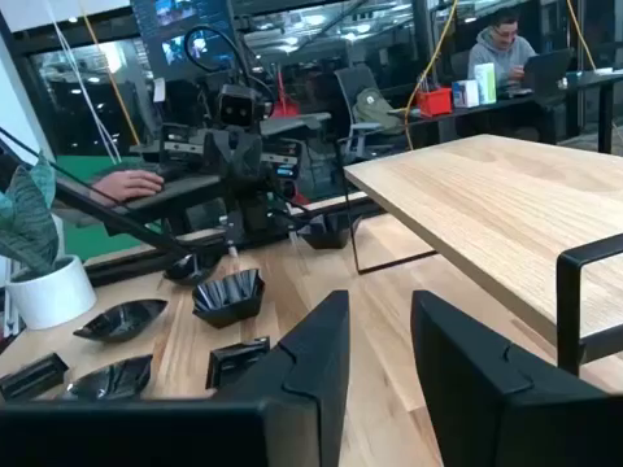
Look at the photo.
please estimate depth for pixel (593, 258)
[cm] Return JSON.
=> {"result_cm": 14.2}
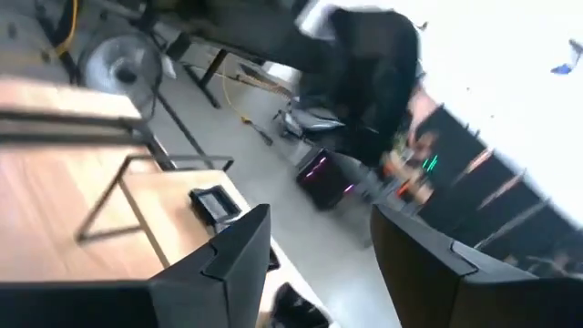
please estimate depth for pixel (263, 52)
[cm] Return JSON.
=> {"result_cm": 18.7}
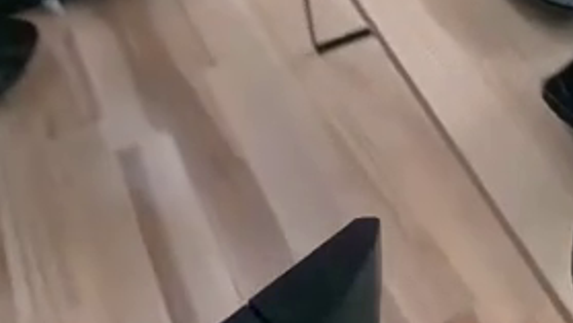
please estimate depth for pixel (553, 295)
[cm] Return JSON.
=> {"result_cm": 25.8}
